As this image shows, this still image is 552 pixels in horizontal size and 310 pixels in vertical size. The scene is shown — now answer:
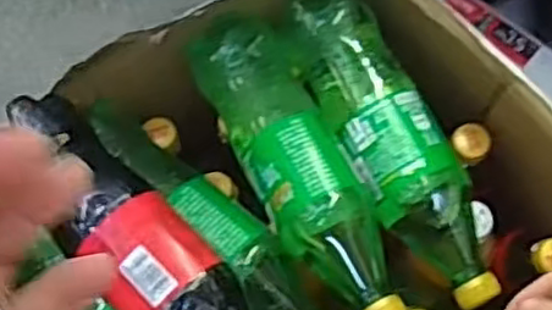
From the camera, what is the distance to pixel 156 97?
623 millimetres

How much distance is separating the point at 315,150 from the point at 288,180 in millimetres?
32

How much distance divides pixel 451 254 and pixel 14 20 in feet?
1.99

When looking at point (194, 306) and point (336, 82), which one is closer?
point (194, 306)

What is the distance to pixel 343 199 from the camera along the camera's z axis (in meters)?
0.55

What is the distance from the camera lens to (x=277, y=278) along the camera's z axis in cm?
56.0

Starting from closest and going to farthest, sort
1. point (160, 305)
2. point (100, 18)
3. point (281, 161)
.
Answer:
1. point (160, 305)
2. point (281, 161)
3. point (100, 18)

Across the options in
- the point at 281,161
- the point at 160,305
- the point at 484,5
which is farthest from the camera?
the point at 484,5

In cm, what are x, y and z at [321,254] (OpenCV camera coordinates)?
(3.1, 6.7, 54.8)

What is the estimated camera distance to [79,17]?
93.8 centimetres

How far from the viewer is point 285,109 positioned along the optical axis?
58.4 centimetres

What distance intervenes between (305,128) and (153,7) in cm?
42.6

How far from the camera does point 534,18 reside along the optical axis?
2.502 feet

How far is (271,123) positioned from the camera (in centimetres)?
56.6

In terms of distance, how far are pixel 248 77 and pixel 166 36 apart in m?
0.07

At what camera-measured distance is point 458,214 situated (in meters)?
0.56

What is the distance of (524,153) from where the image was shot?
0.61 metres

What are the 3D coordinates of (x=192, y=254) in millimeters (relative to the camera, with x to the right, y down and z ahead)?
(-51, 61, 504)

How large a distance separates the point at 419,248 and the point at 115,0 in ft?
1.72

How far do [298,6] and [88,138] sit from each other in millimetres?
185

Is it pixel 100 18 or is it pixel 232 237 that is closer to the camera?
pixel 232 237

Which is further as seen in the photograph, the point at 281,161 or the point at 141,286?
the point at 281,161

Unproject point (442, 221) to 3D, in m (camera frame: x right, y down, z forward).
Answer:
(0.114, 0.046, 0.557)
